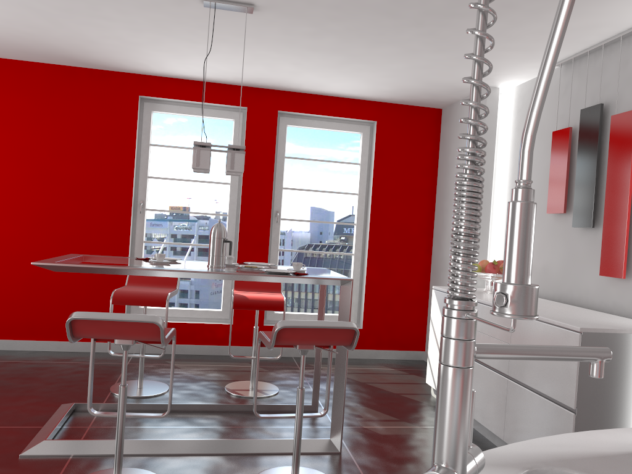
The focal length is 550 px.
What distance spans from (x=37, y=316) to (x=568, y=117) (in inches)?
186

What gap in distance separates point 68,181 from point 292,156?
2.10 metres

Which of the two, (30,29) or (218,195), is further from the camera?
(218,195)

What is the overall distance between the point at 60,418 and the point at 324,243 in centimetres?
300

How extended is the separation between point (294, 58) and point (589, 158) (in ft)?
7.45

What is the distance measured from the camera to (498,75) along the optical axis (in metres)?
4.39

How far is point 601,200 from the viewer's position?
3535mm

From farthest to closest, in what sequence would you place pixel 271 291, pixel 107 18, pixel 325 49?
pixel 271 291 → pixel 325 49 → pixel 107 18

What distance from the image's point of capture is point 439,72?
441 cm

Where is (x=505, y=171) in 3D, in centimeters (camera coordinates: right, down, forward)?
(164, -57, 474)

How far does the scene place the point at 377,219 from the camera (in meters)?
5.54

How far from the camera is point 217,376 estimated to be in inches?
178

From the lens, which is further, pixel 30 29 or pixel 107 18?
pixel 30 29

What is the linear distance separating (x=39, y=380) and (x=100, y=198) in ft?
5.63

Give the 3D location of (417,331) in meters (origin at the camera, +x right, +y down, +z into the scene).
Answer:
(1.05, 0.98, 5.65)

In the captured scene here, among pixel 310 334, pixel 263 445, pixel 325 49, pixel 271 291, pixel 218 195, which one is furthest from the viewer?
pixel 218 195

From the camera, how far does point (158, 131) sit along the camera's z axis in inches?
207

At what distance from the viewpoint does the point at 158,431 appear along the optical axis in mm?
3275

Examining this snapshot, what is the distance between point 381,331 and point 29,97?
157 inches

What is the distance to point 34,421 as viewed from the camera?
10.8 ft

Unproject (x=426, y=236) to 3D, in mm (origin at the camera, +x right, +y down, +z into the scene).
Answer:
(1135, -10, 5641)

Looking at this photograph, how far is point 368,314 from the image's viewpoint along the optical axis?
5545mm

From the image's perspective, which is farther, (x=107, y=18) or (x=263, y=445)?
(x=107, y=18)
